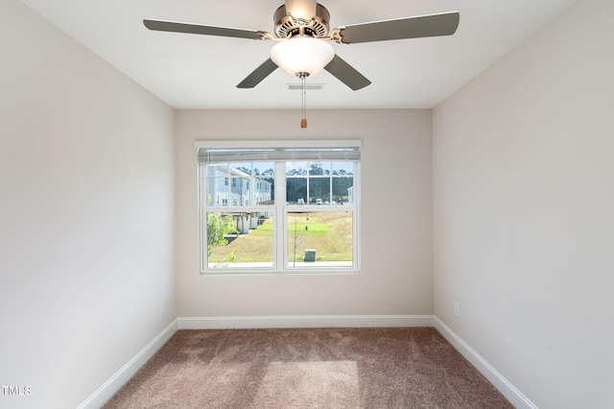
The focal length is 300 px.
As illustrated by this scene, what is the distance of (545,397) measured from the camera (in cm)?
181

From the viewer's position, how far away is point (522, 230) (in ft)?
6.57

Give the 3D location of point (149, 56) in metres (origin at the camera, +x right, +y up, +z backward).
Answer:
(-1.12, 1.05, -2.12)

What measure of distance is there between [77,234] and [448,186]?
3125 mm

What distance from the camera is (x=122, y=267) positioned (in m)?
2.37

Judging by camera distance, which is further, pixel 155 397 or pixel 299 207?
pixel 299 207

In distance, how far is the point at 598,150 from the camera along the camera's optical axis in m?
1.49

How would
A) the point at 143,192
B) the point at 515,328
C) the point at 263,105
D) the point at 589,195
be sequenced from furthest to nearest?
the point at 263,105 > the point at 143,192 > the point at 515,328 > the point at 589,195

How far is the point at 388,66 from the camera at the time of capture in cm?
230

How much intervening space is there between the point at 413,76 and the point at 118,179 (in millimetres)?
2505

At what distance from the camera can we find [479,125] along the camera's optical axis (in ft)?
8.09

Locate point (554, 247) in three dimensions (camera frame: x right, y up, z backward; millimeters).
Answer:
(1443, -248, -1739)

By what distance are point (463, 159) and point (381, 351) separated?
6.34ft

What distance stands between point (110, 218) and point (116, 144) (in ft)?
1.89

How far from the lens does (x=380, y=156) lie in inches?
133

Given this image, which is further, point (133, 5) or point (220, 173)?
point (220, 173)

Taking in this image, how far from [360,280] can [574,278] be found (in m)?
2.00

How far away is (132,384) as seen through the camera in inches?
92.4

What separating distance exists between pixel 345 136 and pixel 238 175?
1309 mm

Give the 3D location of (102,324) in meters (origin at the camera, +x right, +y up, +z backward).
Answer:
(-1.46, -0.85, -2.13)

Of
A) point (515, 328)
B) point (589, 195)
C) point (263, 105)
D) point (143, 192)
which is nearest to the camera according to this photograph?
point (589, 195)

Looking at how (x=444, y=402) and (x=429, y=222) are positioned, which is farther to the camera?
(x=429, y=222)

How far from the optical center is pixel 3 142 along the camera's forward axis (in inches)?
57.0
